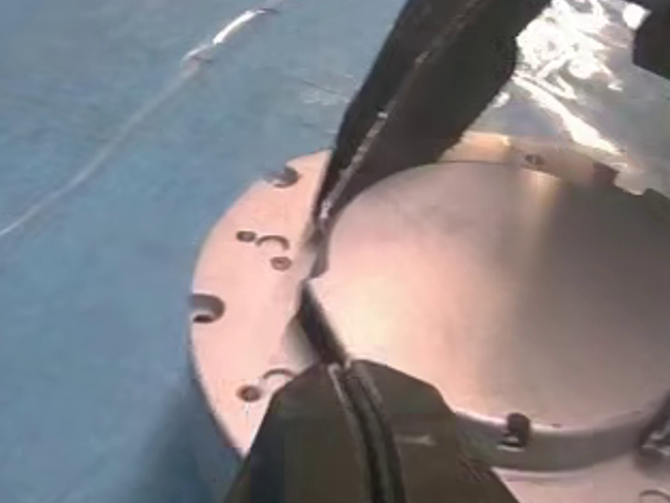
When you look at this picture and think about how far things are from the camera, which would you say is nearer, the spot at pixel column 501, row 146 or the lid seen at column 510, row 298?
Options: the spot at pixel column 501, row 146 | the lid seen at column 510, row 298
the lid seen at column 510, row 298
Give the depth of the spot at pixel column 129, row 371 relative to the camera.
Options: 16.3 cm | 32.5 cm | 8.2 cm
16.3 cm
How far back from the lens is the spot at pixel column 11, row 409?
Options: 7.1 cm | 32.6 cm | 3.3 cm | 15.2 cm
15.2 cm
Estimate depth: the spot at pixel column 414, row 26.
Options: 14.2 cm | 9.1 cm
14.2 cm
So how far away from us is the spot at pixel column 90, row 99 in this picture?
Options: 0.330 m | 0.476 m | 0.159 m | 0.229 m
0.229 m
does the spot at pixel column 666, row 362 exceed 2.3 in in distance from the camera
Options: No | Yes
Yes
